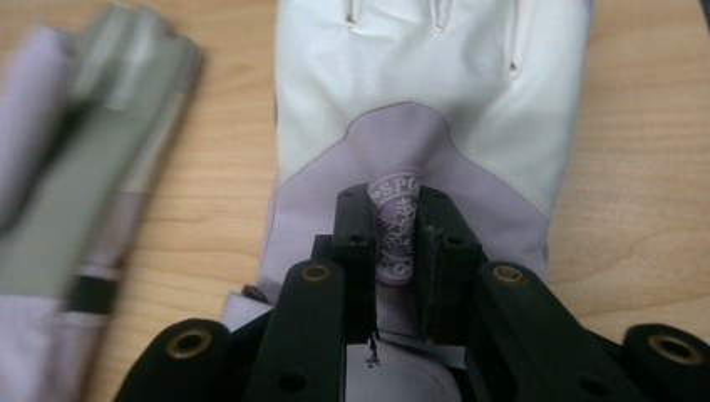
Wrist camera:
<question>Out of point (49, 111) and point (608, 221), which one is the farther away?</question>
<answer>point (49, 111)</answer>
<question>Ranking point (337, 372) and point (131, 87) by distance from the camera, which comes out farther?</question>
<answer>point (131, 87)</answer>
<question>Find out if point (313, 30) is farther than 7 centimeters from the camera
True or false?</question>
<answer>true</answer>
<question>Where along the depth axis is point (528, 175), counting from the camera?</question>
<answer>10.0 centimeters</answer>
<question>Give me the range from the camera to point (658, 293).</question>
<answer>12.8 centimeters</answer>
<question>Tell me the distance between point (608, 221) and point (49, 111).</question>
<answer>24.8 centimeters</answer>
<question>Not the pixel distance, the real one: how far is point (313, 30) from point (658, 293)?</question>
<answer>14.8 centimeters</answer>
